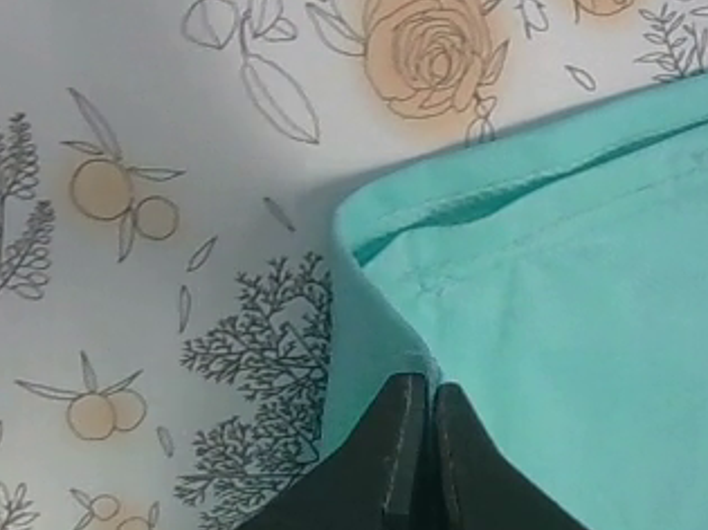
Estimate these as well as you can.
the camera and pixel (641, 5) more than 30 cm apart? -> No
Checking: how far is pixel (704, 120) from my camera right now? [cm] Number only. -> 19.3
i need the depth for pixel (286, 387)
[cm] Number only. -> 19.1
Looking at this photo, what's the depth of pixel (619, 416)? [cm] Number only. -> 21.3
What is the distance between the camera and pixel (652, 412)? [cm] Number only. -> 21.6
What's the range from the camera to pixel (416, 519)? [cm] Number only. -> 8.5
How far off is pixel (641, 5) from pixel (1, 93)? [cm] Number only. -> 12.4
